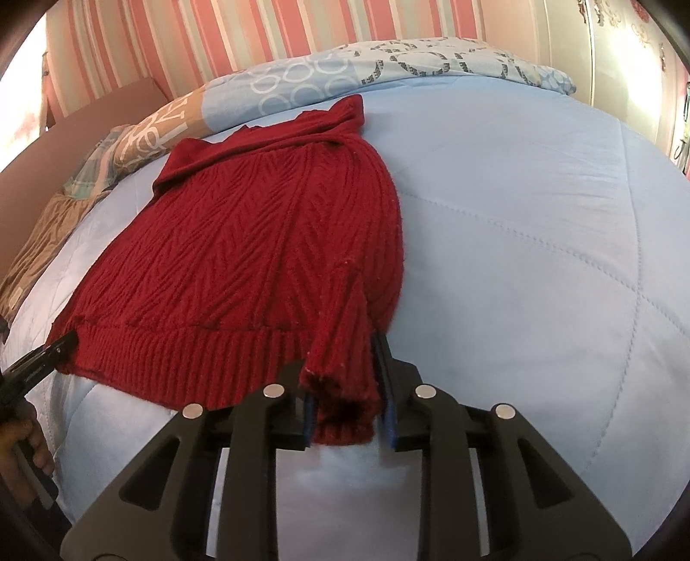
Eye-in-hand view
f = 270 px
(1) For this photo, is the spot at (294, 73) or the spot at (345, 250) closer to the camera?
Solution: spot at (345, 250)
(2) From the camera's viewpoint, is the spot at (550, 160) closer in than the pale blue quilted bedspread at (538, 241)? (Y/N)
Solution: N
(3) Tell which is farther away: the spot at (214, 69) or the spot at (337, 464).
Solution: spot at (214, 69)
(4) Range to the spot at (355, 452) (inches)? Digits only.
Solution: 3.7
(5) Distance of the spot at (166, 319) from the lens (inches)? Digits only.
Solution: 6.0
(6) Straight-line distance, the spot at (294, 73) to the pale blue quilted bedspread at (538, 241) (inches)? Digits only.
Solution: 30.3
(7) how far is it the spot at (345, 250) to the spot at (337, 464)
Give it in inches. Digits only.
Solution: 4.6
